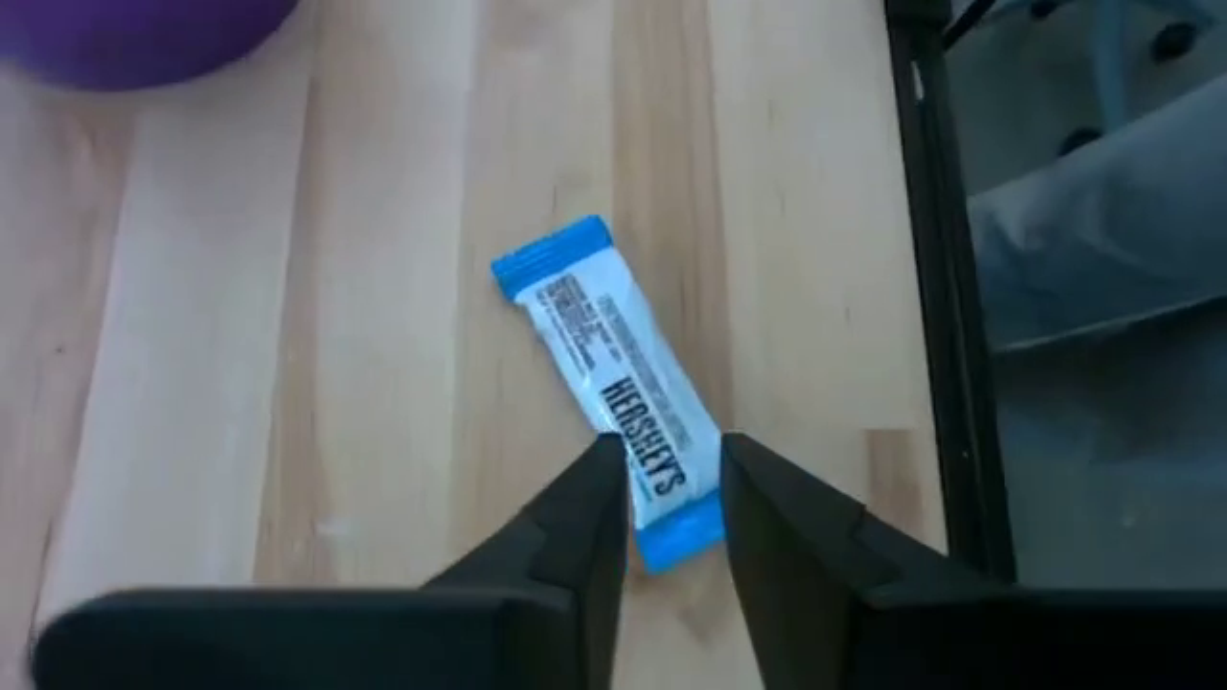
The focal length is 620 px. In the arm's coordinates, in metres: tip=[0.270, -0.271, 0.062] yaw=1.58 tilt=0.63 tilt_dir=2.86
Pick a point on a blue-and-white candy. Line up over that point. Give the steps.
Blue-and-white candy: at (614, 390)
Going straight down, the gripper lands at: (611, 475)
Gap right in the image: about -0.002 m
Gap up in the image: about 0.020 m
Image right, in the arm's axes = (cos(yaw), sin(yaw)) = (cos(1.58), sin(1.58)) = (-0.009, 1.000)
Image up, in the arm's axes = (-sin(yaw), cos(yaw)) = (-1.000, -0.009)
Move = gap right * image right + gap up * image up = -0.002 * (-0.009, 1.000) + 0.020 * (-1.000, -0.009) = (-0.020, -0.002) m
Target = tip + move = (0.270, -0.271) + (-0.020, -0.002) = (0.250, -0.273) m
Distance to move = sqrt((-0.020)^2 + (-0.002)^2) = 0.02010 m
Lined up to begin with (within 0.02 m)? 0.02010 >= 0.02, so no
